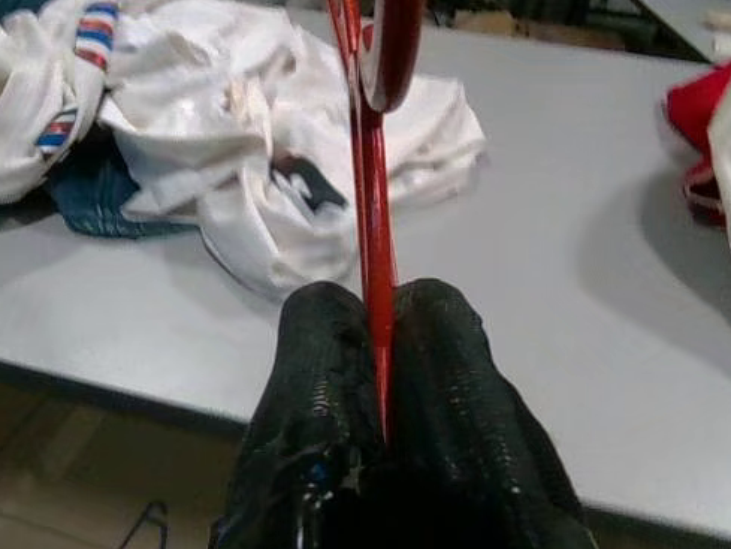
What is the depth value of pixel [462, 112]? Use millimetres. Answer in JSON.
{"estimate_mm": 455}
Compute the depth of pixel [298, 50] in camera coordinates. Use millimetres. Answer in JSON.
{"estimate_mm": 431}
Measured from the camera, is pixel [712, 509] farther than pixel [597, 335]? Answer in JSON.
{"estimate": false}
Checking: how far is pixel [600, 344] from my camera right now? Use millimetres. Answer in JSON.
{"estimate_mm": 304}
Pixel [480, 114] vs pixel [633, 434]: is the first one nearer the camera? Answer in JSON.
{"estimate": false}
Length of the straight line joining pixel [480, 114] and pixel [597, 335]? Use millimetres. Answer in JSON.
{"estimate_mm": 288}
